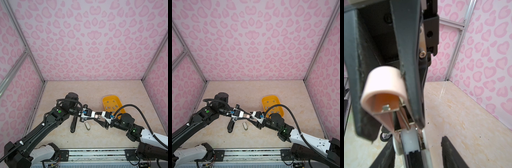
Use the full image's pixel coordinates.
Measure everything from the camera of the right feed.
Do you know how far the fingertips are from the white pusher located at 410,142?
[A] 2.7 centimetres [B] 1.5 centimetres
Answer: [B] 1.5 centimetres
